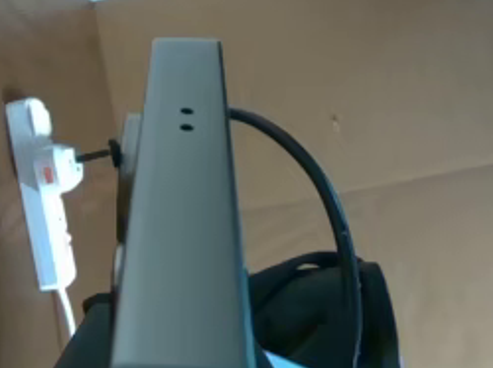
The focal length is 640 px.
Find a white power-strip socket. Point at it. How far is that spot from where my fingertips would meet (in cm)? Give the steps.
Where the fingertips would meet: at (158, 339), depth ≈ 9.5 cm
White power-strip socket: at (48, 168), depth ≈ 66.5 cm
Ahead = object depth − fingertip depth = 66.5 − 9.5 = 57.0 cm
Right of the fingertips ≈ -12.0 cm
Down from the fingertips ≈ 2.4 cm
Total distance = √(ahead² + right² + down²) = √(57.0² + (-12.0)² + 2.4²) = 58.3 cm
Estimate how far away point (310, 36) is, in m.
1.024
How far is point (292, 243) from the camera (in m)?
1.012
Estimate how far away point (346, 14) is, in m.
1.012
